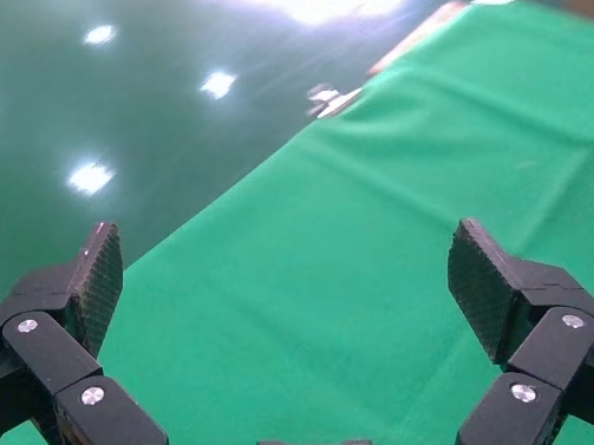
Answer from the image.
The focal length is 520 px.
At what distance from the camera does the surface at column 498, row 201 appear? Approximately 68.0 centimetres.
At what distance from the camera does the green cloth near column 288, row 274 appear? Approximately 56.8 centimetres.
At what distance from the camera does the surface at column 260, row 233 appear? Approximately 59.9 centimetres.
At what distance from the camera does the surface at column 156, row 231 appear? Approximately 58.9 centimetres.
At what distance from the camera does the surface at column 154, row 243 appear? Approximately 57.6 centimetres.
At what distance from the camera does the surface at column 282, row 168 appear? Approximately 66.9 centimetres.
